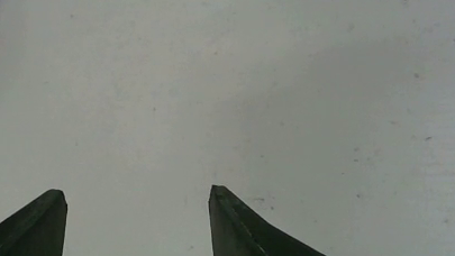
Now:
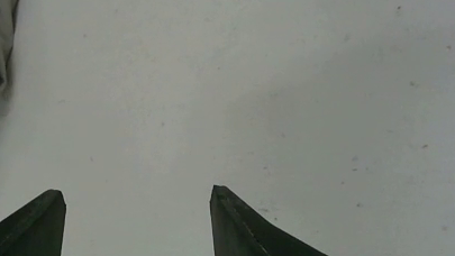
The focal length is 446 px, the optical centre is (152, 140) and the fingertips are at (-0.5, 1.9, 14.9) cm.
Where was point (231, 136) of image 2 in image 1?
[227, 124]
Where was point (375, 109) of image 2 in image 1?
[378, 100]
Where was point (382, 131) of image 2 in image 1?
[385, 123]
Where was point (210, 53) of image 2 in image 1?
[207, 38]
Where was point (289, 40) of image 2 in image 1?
[290, 28]
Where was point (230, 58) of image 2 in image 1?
[228, 44]
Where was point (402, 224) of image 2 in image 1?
[403, 215]
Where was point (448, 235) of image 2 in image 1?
[449, 227]
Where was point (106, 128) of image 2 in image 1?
[93, 112]
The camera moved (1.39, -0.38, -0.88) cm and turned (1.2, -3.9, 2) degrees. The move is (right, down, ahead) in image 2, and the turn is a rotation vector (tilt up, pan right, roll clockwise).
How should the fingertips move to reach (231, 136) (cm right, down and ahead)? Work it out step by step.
Match in image 1: (227, 124)
Lens distortion: small
With the camera's turn undone = (227, 124) rotated by (-1.2, 3.9, -2) degrees = (258, 130)
Shift in x = 258 - 231 = 27 px
Pixels from centre = 258 - 152 = 106 px
Depth = (focal length · move right - pixels from centre · move ahead) / shift = (446 · 1.39 - 106 · (-0.88)) / 27 = (619.94 - (-93.28)) / 27 = 713.22 / 27 = 26.4 cm
Right of the camera = (x - centre x) · depth / focal length = (231 - 152) · 26.4 / 446 = 4.7 cm
Down from the camera = (y - centre y) · depth / focal length = (136 - 140) · 26.4 / 446 = -0.2 cm
From the fingertips = (right, down, depth) - fingertips = (4.7, -0.2, 26.4) - (-0.5, 1.9, 14.9) = (5.2, -2.1, 11.5) cm
Is that point where the fingertips would close? no
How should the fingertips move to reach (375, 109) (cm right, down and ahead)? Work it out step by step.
Match in image 1: (378, 100)
Lens distortion: small
With the camera's turn undone = (378, 100) rotated by (-1.2, 3.9, -2) degrees = (416, 99)
Shift in x = 416 - 375 = 41 px
Pixels from centre = 416 - 152 = 264 px
Depth = (focal length · move right - pixels from centre · move ahead) / shift = (446 · 1.39 - 264 · (-0.88)) / 41 = (619.94 - (-232.32)) / 41 = 852.26 / 41 = 20.8 cm
Right of the camera = (x - centre x) · depth / focal length = (375 - 152) · 20.8 / 446 = 10.4 cm
Down from the camera = (y - centre y) · depth / focal length = (109 - 140) · 20.8 / 446 = -1.4 cm
From the fingertips = (right, down, depth) - fingertips = (10.4, -1.4, 20.8) - (-0.5, 1.9, 14.9) = (10.9, -3.3, 5.9) cm
Is that point where the fingertips would close? no
